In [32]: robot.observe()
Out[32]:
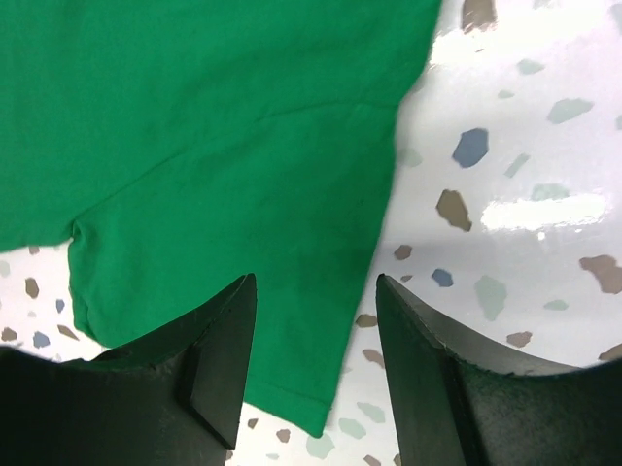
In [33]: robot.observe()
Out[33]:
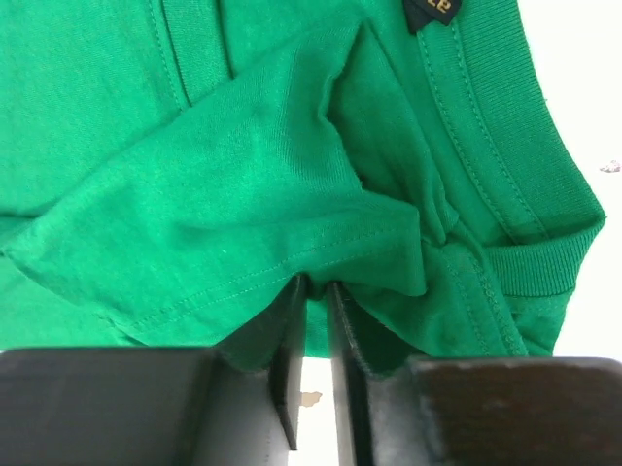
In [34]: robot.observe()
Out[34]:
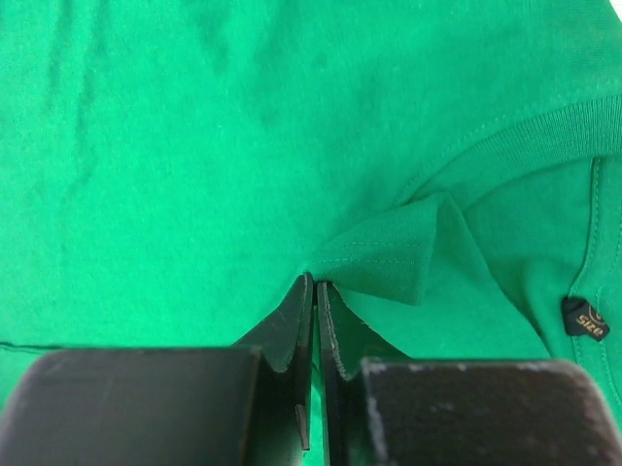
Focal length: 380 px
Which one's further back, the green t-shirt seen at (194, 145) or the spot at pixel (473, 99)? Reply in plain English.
Farther: the green t-shirt seen at (194, 145)

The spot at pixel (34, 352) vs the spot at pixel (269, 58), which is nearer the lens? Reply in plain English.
Going with the spot at pixel (269, 58).

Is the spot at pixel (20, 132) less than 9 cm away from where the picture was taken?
no

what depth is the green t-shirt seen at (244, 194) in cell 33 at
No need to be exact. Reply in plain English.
It's about 13 cm away.

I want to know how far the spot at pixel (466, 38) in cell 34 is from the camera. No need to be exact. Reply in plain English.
Approximately 13 cm.

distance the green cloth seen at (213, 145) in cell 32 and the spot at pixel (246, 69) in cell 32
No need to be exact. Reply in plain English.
Best guess: 4 cm.

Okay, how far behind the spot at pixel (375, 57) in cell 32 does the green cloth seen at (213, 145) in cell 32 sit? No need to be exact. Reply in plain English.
Approximately 3 cm.

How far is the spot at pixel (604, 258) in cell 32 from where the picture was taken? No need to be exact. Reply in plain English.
Close to 15 cm.

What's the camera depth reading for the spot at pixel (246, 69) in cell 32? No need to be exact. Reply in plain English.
Depth: 17 cm.

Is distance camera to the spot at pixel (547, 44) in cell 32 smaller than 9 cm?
no

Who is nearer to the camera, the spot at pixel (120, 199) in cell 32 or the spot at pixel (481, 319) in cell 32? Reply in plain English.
It looks like the spot at pixel (481, 319) in cell 32 is nearer.

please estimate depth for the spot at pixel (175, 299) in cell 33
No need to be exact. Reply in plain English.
The camera is 18 cm from the spot at pixel (175, 299) in cell 33.

